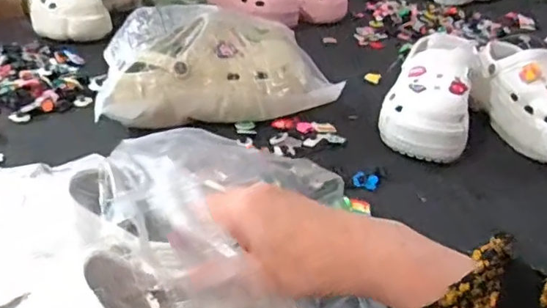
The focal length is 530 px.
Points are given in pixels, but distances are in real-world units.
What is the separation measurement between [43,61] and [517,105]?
0.72 m

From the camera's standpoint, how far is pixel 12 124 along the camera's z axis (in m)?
0.72

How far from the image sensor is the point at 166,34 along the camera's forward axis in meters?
0.74

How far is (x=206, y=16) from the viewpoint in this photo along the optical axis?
73.9cm

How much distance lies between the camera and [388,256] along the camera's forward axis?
0.959 feet

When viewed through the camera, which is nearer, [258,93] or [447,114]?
[447,114]

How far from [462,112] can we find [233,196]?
455 mm

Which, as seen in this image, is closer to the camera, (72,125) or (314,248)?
(314,248)

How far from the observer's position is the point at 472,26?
1.24m

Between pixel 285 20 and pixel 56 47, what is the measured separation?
448mm

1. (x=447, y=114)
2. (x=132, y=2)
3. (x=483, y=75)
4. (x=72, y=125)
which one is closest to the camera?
(x=447, y=114)

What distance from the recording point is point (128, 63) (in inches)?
28.44

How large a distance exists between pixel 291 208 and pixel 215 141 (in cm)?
12.5

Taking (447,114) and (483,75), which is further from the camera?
(483,75)

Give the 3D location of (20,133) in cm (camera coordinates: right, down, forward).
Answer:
(-32.9, -2.6, 70.2)

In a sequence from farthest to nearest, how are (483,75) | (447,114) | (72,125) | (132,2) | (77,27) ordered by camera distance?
(132,2)
(77,27)
(483,75)
(72,125)
(447,114)

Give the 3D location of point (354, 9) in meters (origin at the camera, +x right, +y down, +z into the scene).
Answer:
(0.207, -0.368, 1.367)

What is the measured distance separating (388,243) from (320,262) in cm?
4.0

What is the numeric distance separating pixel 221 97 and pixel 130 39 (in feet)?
0.51

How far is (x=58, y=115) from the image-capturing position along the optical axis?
29.65 inches

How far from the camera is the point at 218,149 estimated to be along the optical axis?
417 millimetres

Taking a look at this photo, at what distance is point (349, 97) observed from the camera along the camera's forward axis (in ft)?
2.87

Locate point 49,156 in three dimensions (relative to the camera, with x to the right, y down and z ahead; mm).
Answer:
(-276, 3, 664)
